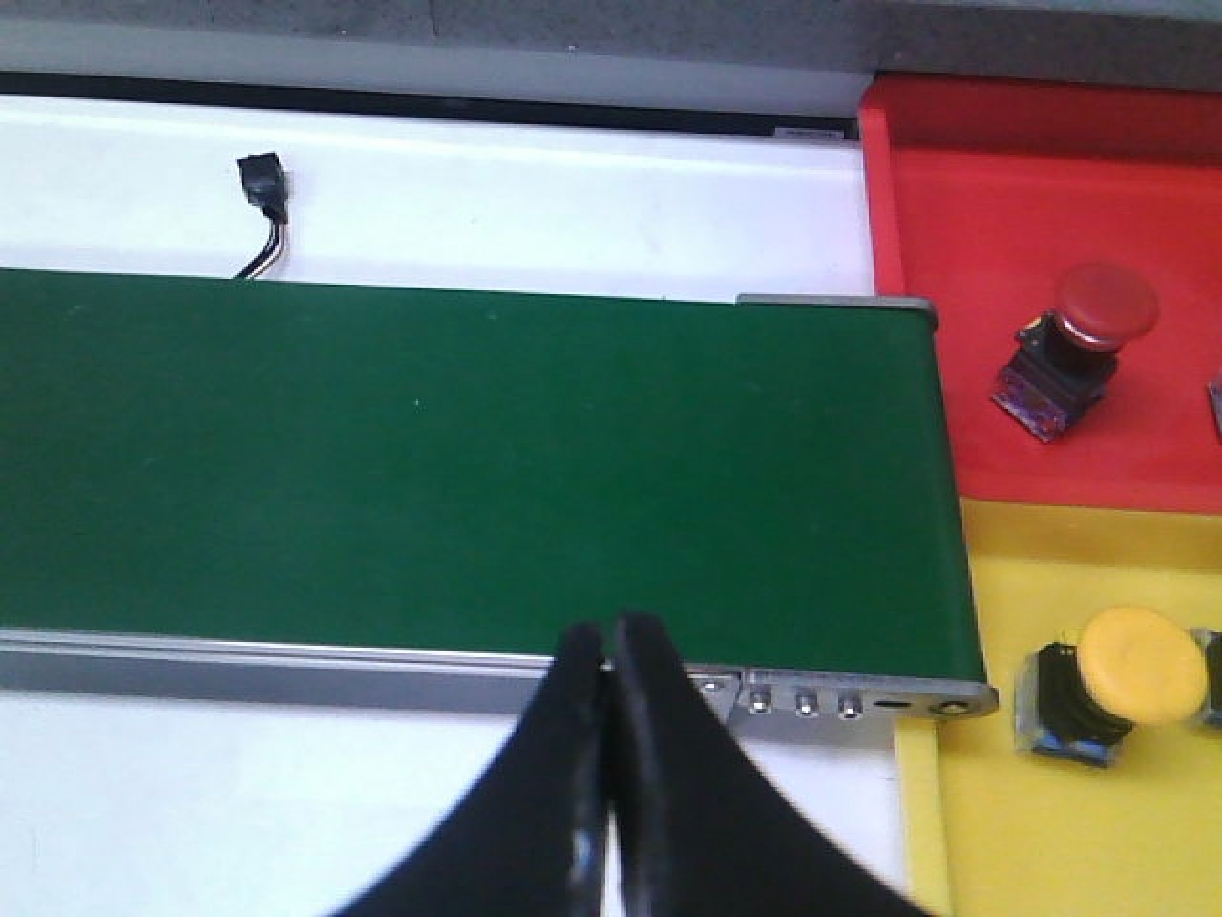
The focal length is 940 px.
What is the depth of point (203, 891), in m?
0.33
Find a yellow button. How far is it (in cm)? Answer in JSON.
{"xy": [1138, 660], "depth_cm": 28.8}
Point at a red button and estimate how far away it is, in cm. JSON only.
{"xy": [1104, 304], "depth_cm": 36.2}
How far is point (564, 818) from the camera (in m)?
0.07
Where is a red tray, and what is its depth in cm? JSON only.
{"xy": [1003, 186], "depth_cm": 50.0}
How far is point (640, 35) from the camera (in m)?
0.46
